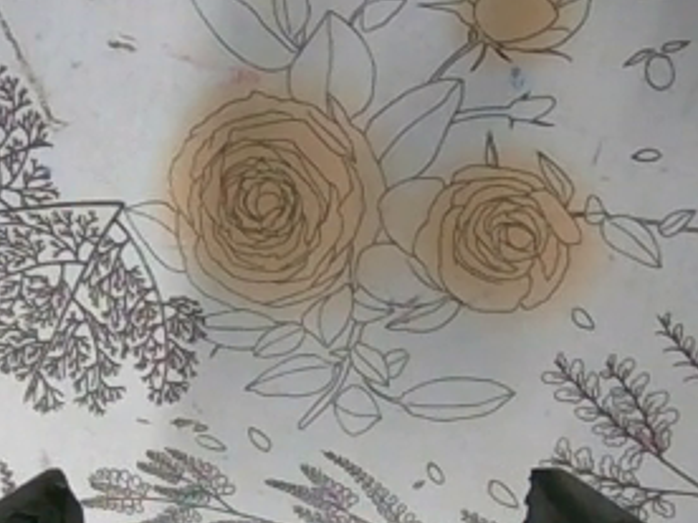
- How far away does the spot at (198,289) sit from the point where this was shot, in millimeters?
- Somewhere near 208 millimeters.
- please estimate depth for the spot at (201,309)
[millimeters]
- Around 208 millimeters.
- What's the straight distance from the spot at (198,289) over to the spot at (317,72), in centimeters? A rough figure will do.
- I'd say 5 centimeters.
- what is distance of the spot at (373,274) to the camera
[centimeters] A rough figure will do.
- Approximately 20 centimeters.
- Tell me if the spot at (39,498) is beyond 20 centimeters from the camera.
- no
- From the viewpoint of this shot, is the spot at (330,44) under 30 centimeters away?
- yes
